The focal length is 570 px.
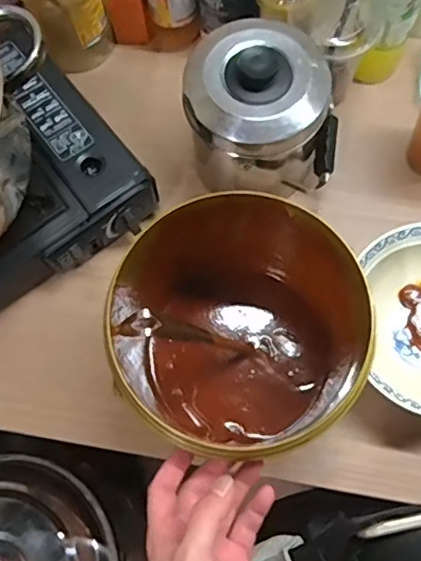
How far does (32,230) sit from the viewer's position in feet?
1.93

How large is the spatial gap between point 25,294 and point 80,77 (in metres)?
0.29

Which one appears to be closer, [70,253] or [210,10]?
[70,253]

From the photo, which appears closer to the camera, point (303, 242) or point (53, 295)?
point (303, 242)

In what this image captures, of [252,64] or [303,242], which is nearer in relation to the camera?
[303,242]

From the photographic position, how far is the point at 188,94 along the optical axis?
0.54 m

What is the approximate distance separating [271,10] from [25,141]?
31.3 centimetres

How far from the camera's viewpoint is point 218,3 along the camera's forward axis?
2.087 ft

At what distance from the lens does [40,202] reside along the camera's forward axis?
57.1 centimetres

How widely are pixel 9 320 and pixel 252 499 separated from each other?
345mm

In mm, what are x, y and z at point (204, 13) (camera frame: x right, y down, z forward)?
(-7, -314, 665)

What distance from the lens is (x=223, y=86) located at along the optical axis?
0.53 metres

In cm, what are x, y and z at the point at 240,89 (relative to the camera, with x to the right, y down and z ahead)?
(2.8, -17.8, 53.1)

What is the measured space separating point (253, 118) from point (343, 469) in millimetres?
350

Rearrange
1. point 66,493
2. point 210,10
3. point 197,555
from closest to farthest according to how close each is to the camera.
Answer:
point 197,555, point 210,10, point 66,493

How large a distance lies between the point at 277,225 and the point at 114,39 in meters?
0.41

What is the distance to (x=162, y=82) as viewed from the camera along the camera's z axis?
0.71 metres

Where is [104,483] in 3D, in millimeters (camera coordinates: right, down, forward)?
(-169, 322, 901)

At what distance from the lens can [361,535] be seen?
413 millimetres

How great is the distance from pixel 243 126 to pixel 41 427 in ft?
1.21

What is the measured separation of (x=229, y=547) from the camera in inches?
16.20

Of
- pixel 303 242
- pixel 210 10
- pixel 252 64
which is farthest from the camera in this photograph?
pixel 210 10

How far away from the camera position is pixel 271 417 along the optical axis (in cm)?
56.0
